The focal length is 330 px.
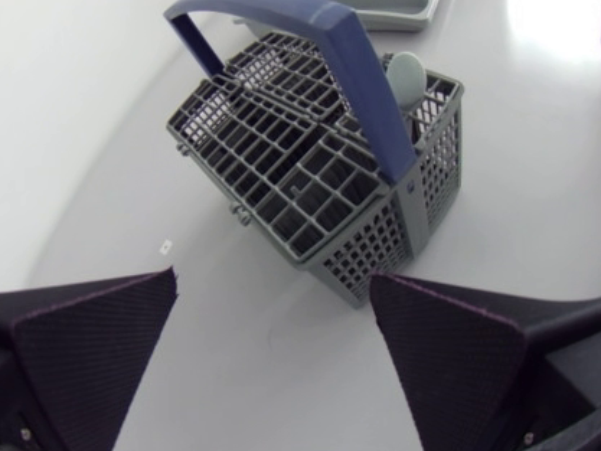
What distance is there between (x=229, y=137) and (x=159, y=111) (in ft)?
1.413

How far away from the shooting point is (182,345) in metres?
0.310

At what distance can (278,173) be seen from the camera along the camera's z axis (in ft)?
0.655

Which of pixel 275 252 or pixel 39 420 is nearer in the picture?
pixel 39 420

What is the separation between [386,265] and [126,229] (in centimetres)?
38.1

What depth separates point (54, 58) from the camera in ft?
1.495

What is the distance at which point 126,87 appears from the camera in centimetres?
61.8

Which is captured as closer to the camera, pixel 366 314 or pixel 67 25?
pixel 366 314

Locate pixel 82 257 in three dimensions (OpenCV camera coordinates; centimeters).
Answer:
(-36.2, 6.2, 46.0)

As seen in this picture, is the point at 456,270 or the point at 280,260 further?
the point at 280,260

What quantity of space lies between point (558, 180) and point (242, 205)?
0.889ft

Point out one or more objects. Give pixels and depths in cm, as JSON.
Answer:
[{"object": "basket", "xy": [320, 176], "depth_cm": 18.0}]

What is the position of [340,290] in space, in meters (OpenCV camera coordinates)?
(0.026, 0.042, 0.209)

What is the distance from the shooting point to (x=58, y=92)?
0.491 metres

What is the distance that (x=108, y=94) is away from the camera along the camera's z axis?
58.9 centimetres

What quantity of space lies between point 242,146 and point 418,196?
4.87 inches

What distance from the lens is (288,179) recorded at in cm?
18.9

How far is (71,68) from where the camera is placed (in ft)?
1.627
